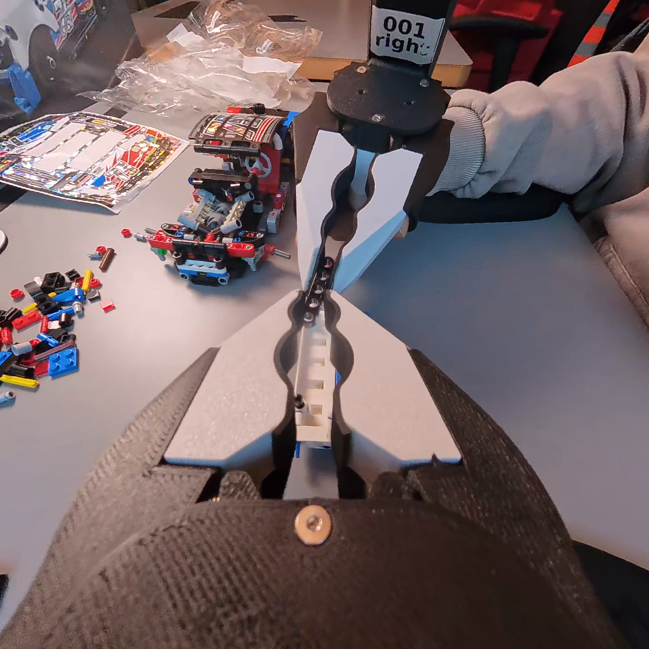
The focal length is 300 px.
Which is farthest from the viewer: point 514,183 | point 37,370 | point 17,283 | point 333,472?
point 514,183

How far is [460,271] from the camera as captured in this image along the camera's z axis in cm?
26.4

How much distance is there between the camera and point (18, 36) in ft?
1.145

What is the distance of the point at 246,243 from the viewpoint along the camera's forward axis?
23.4 centimetres

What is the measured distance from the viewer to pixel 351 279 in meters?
0.159

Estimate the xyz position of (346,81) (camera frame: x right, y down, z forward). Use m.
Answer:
(0.014, -0.152, 0.185)

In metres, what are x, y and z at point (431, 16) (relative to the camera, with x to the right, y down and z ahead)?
(0.056, -0.160, 0.154)

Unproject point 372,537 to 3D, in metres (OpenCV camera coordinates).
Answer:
(0.008, 0.035, 0.049)

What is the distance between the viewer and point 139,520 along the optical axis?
0.175 feet

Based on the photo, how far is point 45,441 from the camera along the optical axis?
0.167 m

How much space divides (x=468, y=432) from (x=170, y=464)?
67mm

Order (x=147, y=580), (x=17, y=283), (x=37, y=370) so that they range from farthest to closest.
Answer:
1. (x=17, y=283)
2. (x=37, y=370)
3. (x=147, y=580)

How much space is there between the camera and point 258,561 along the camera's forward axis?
0.046 metres

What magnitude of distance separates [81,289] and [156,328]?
0.074 meters

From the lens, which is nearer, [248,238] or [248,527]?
[248,527]

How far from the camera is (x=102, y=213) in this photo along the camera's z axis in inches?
11.59

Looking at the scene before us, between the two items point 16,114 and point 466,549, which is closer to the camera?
point 466,549

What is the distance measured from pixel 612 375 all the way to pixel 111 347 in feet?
1.133

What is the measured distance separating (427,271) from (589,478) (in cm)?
17.0

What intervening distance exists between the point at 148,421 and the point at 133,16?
1.056 metres

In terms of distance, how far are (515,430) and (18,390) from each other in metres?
0.309

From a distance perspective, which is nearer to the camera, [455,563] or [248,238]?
[455,563]

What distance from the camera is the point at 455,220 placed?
300 mm
